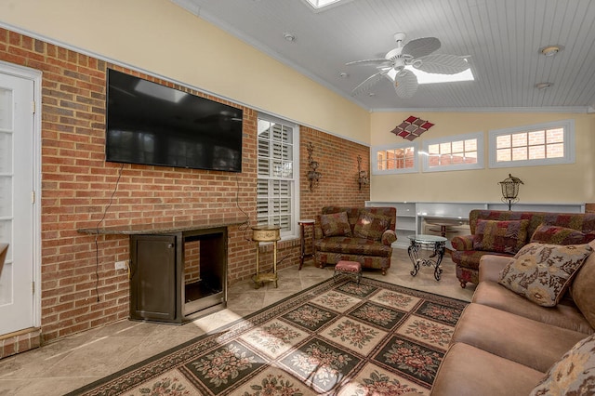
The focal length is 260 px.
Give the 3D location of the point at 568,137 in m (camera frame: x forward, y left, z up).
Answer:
(4.41, -4.54, 1.02)

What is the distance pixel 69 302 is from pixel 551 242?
454 cm

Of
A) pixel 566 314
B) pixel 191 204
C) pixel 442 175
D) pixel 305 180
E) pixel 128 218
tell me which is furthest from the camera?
pixel 442 175

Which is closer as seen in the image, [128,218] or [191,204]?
[128,218]

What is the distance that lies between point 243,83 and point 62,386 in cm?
344

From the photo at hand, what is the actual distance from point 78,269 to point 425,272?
422 centimetres

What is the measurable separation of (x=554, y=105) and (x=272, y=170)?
15.9 ft

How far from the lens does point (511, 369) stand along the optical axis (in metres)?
1.07

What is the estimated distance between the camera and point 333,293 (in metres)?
3.18

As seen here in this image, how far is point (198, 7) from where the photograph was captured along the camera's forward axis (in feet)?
9.89

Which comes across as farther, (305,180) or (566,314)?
(305,180)

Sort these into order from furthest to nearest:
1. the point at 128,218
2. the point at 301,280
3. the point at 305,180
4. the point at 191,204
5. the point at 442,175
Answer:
1. the point at 442,175
2. the point at 305,180
3. the point at 301,280
4. the point at 191,204
5. the point at 128,218

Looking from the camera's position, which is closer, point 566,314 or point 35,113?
point 566,314

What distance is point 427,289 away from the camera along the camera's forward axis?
3295mm

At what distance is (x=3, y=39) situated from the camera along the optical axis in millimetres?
1942

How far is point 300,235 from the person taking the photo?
427cm

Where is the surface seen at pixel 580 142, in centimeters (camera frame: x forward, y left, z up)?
(432, -464, 91)

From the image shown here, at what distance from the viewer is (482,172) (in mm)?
5137

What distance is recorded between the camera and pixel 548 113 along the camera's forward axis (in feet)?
15.0

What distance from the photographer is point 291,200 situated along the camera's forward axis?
180 inches

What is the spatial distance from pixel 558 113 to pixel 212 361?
6268 millimetres

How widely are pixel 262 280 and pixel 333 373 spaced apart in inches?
67.2

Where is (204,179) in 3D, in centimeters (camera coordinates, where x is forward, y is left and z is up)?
(321, 113, 22)
